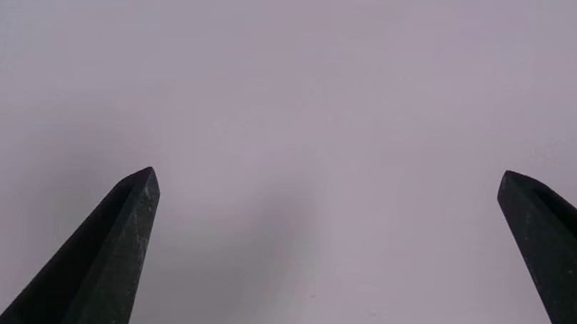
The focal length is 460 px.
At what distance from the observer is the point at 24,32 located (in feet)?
1.03

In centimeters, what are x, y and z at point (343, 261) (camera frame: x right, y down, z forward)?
(3.0, 5.5, 24.8)

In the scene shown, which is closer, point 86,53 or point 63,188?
point 63,188

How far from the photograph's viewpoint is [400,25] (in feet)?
0.95

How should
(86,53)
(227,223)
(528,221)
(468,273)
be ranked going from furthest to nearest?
(86,53) > (227,223) > (468,273) > (528,221)

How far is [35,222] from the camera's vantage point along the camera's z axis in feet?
0.89

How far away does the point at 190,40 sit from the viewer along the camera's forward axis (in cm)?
30.1

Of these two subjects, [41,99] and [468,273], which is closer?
[468,273]

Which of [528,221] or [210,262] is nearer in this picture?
[528,221]

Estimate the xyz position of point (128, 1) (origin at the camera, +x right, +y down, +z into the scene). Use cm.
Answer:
(-10.6, -10.6, 31.5)

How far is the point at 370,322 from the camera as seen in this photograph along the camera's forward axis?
236 millimetres

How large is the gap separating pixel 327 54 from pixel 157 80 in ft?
0.35

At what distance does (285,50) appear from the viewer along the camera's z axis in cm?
29.2

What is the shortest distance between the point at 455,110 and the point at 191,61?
16.4 cm

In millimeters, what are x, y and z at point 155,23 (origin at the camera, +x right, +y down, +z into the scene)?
(-86, -90, 307)

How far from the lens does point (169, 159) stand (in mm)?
276

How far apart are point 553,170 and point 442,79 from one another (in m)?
0.08

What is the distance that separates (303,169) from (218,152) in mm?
52

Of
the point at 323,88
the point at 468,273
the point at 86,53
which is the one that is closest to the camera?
the point at 468,273

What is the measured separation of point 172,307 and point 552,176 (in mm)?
223

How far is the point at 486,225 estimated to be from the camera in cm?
24.6

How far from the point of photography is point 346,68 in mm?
284

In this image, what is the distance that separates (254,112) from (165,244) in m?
0.09
